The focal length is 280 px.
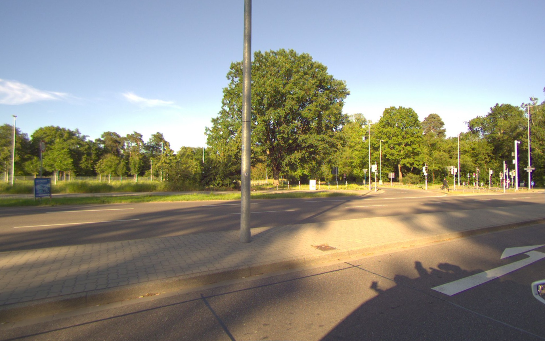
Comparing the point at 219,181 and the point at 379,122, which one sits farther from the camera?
the point at 379,122

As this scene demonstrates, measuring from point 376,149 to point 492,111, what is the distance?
32.2 meters

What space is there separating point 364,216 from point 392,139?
72379 mm

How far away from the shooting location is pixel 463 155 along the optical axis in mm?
70848

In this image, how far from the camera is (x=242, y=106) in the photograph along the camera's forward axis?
5.53m

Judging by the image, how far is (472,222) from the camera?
8053 millimetres

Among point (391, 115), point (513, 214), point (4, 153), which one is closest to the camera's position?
point (513, 214)

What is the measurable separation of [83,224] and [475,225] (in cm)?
1065

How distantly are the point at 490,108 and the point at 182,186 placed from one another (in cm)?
8761

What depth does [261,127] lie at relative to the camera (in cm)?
3616

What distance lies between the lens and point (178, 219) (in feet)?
27.8

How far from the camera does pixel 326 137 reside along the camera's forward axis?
3755 centimetres

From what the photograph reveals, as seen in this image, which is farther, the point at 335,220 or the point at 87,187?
the point at 87,187

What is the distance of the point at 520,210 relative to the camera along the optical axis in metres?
11.2

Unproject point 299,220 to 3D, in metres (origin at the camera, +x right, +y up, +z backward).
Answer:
(0.76, -1.41, -8.57)

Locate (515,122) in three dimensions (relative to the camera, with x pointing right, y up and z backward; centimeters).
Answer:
(5387, 1080, -6243)

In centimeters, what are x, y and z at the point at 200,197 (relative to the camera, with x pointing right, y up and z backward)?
(-445, -142, -1689)

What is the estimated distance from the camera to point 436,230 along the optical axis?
695cm

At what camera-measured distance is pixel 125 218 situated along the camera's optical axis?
8.44 metres

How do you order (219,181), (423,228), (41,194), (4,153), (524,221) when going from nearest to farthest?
(423,228)
(524,221)
(41,194)
(219,181)
(4,153)

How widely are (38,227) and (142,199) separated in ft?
27.0

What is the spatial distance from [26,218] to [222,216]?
586cm

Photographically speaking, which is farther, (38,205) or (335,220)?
(38,205)
